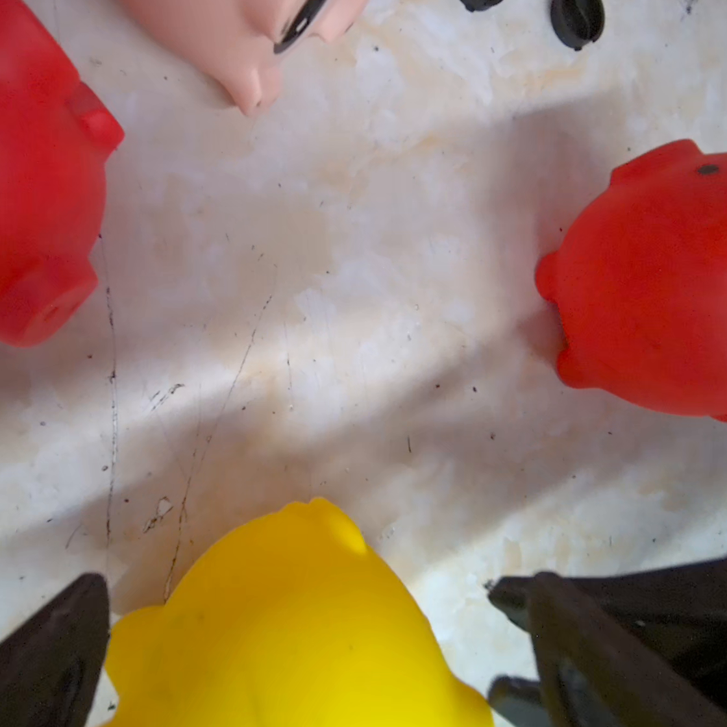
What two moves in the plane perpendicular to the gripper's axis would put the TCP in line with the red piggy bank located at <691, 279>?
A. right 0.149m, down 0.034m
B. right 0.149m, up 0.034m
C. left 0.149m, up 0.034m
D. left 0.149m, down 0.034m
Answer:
B
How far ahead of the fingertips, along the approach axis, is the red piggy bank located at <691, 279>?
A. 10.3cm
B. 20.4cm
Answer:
A
